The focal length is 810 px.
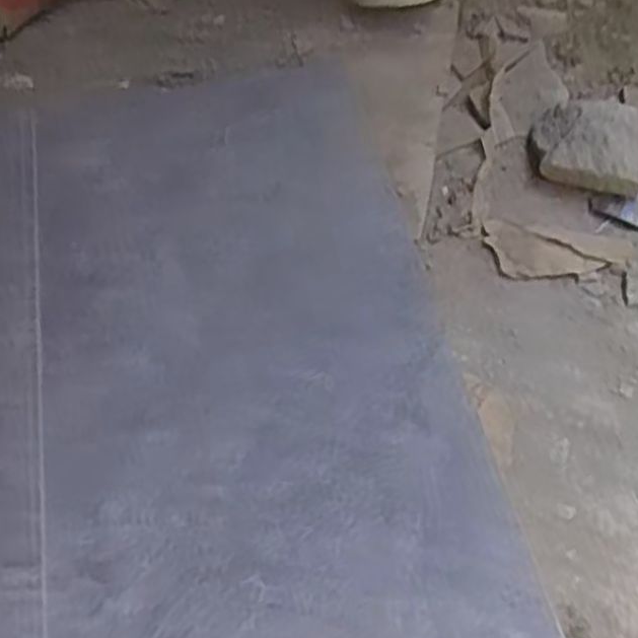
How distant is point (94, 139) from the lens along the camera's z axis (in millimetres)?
795

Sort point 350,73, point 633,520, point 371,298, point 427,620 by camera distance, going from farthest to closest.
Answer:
1. point 350,73
2. point 371,298
3. point 633,520
4. point 427,620

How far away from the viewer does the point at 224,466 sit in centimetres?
56.8

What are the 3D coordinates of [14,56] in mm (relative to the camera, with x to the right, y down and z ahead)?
(-347, -299, 921)

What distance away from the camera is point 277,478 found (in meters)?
0.564

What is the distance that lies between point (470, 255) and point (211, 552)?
0.355 meters

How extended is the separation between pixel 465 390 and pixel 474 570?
0.154 metres

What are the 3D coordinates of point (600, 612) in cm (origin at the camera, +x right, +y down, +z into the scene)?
(18.6, 19.3, 53.4)

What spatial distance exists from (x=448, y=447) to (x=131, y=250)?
0.313m

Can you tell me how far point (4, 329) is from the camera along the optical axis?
2.089ft

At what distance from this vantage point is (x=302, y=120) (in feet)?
2.641

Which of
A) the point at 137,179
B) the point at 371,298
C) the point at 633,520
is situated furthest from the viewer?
the point at 137,179

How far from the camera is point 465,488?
558mm

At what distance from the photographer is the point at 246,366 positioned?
61.6 cm

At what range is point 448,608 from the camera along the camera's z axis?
500mm

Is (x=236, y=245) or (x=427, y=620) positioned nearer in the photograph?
(x=427, y=620)

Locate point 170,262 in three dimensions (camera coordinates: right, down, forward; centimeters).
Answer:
(-12.4, -4.8, 68.0)

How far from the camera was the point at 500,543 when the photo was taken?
1.742 ft

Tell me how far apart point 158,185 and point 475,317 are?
30.9 centimetres

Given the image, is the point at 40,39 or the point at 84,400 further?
the point at 40,39

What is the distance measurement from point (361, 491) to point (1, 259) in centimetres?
36.7

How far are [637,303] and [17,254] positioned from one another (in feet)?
1.762
